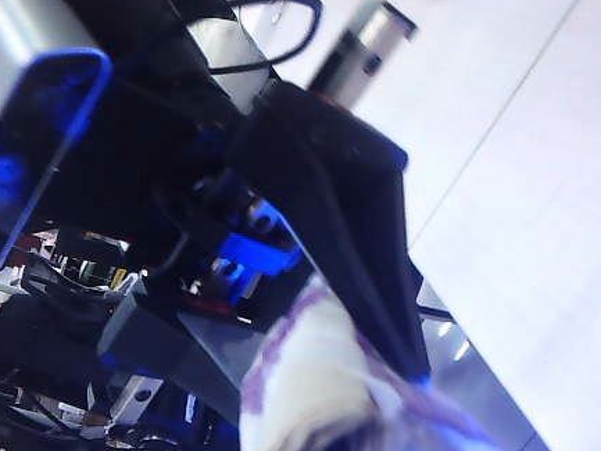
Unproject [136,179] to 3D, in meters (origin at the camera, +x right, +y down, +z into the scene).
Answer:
(-0.054, -0.015, 0.206)

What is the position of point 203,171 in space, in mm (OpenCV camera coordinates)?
(-32, -18, 209)

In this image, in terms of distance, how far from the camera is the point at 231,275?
0.734 feet

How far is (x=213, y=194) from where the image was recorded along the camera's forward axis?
0.678 feet

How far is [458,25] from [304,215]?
45.7 centimetres

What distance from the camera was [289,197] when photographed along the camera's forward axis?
0.570ft

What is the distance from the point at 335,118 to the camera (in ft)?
0.603

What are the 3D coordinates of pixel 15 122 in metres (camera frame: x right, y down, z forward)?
(-0.066, -0.024, 0.144)

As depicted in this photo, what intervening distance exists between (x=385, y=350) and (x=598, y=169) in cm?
26.8

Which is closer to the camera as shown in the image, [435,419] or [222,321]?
[435,419]

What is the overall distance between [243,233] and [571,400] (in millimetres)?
211

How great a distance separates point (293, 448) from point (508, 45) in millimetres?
445

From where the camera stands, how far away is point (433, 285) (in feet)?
1.503

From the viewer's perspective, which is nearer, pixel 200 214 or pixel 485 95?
pixel 200 214

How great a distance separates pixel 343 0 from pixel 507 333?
2.063 ft

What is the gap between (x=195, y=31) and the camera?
0.846 feet

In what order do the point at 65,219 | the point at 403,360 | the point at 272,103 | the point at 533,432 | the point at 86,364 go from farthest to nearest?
the point at 86,364 → the point at 533,432 → the point at 65,219 → the point at 272,103 → the point at 403,360

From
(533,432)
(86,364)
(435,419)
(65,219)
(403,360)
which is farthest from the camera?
(86,364)

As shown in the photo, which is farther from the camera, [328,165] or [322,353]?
[328,165]

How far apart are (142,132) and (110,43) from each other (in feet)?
0.165

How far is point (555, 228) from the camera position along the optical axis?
0.378 m

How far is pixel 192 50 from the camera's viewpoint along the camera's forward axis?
24.8cm

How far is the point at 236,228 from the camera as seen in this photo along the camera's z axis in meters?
0.206
